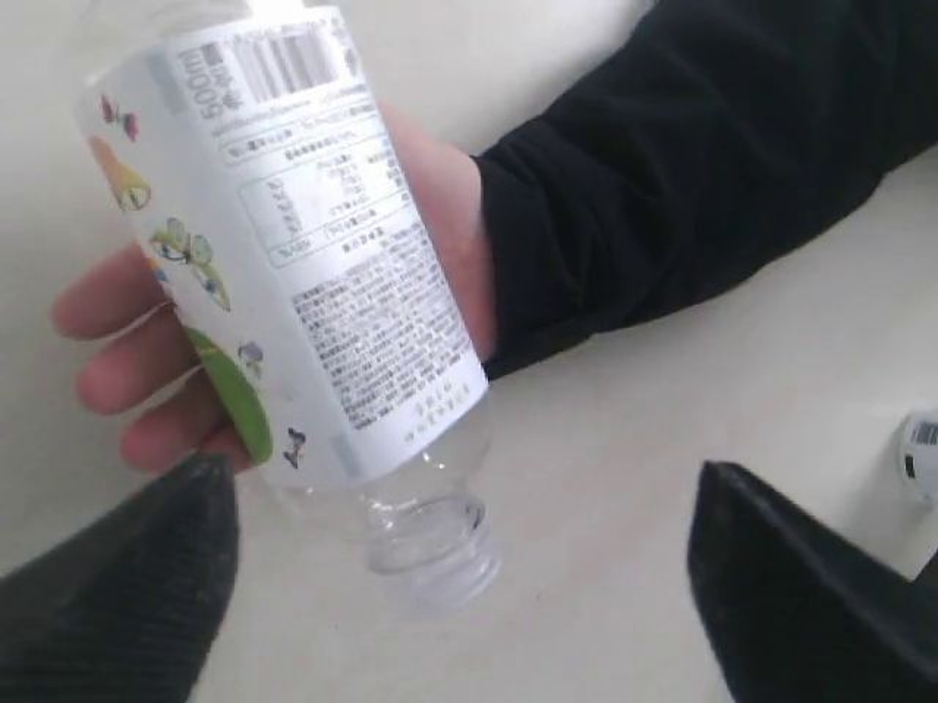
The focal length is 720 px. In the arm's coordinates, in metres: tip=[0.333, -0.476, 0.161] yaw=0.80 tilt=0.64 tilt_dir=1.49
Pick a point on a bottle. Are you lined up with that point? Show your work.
Bottle: pixel (295, 249)
Where the gripper would land if lowered straight down: (367, 466)
Gap right in the picture ≈ -0.018 m
Gap up in the picture ≈ 0.046 m
Picture right, in the arm's axes = (cos(yaw), sin(yaw)) = (cos(0.80), sin(0.80)) = (0.697, 0.717)
Picture up, in the arm's axes = (-sin(yaw), cos(yaw)) = (-0.717, 0.697)
Move = gap right × picture right + gap up × picture up = -0.018 × (0.697, 0.717) + 0.046 × (-0.717, 0.697) = (-0.046, 0.019) m
Target = tip + move = (0.333, -0.476) + (-0.046, 0.019) = (0.287, -0.457) m
Distance to move = √((-0.046)² + 0.019²) = 0.050 m
Lined up (within 0.02 m)? 0.050 ≥ 0.02, so no
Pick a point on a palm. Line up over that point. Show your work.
Palm: pixel (441, 220)
Where the gripper would land if lowered straight down: (367, 466)
Gap right in the picture ≈ 0.040 m
Gap up in the picture ≈ 0.064 m
Picture right, in the arm's axes = (cos(yaw), sin(yaw)) = (cos(0.80), sin(0.80)) = (0.697, 0.717)
Picture up, in the arm's axes = (-sin(yaw), cos(yaw)) = (-0.717, 0.697)
Move = gap right × picture right + gap up × picture up = 0.040 × (0.697, 0.717) + 0.064 × (-0.717, 0.697) = (-0.018, 0.073) m
Target = tip + move = (0.333, -0.476) + (-0.018, 0.073) = (0.315, -0.403) m
Distance to move = √((-0.018)² + 0.073²) = 0.075 m
Lined up to begin with (within 0.02 m)? 0.075 ≥ 0.02, so no
